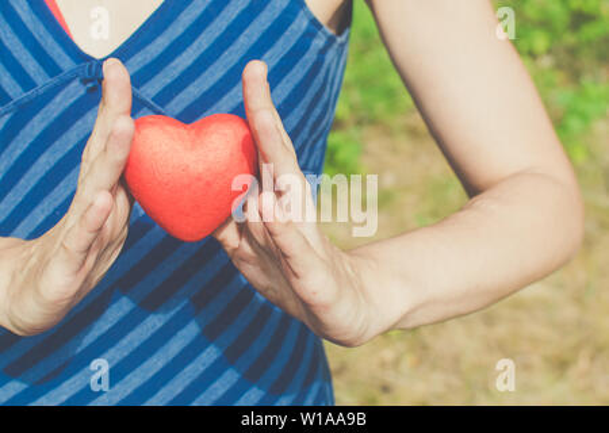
the red heart width across:
80 mm
